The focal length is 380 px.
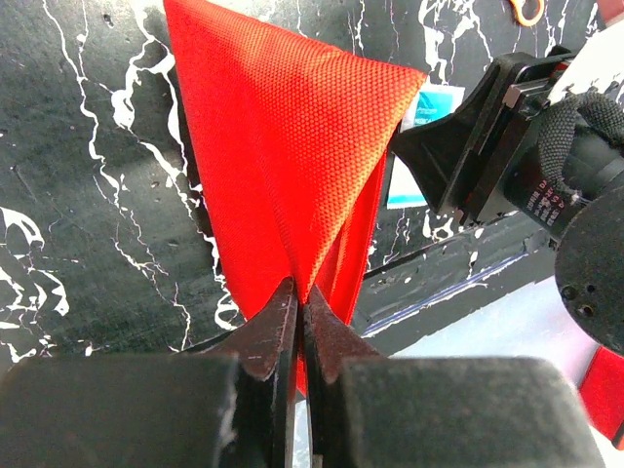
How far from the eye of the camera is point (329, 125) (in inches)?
4.10

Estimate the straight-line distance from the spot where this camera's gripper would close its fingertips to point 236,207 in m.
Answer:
0.041

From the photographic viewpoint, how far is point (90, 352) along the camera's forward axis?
0.270 m

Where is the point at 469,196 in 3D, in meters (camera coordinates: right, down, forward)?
(0.101, -0.025, 0.235)

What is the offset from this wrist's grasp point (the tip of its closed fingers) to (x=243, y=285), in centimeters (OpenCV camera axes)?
(-2.8, 0.5, 3.6)

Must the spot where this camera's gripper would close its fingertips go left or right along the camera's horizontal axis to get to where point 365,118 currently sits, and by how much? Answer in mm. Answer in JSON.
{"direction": "right", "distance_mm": 18}

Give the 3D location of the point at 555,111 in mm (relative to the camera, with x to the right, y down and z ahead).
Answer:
(119, -60, 180)

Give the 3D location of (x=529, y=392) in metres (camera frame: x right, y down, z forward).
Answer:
(0.019, 0.013, 0.032)

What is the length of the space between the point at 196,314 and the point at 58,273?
9.9 centimetres

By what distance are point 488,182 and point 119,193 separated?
8.54 inches

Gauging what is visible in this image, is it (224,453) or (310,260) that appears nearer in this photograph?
(224,453)

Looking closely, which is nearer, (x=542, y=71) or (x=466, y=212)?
(x=542, y=71)

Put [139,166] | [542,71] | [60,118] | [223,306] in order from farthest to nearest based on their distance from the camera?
[223,306]
[139,166]
[60,118]
[542,71]

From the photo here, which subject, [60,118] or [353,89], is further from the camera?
[60,118]

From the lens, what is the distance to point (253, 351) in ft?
0.255

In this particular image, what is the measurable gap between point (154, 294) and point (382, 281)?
8.25 inches

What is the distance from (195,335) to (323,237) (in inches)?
8.98

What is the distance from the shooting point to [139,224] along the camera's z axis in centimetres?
24.6

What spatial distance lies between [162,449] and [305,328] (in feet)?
0.227

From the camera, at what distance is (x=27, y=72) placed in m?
0.189

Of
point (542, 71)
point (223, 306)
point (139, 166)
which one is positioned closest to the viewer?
point (542, 71)

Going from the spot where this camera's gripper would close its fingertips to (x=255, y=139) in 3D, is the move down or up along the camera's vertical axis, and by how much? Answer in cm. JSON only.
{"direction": "up", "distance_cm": 5.0}

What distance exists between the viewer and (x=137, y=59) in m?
0.206

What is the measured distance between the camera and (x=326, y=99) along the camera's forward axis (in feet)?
0.342

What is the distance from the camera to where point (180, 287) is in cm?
27.9

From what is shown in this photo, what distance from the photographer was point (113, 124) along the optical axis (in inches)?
8.46
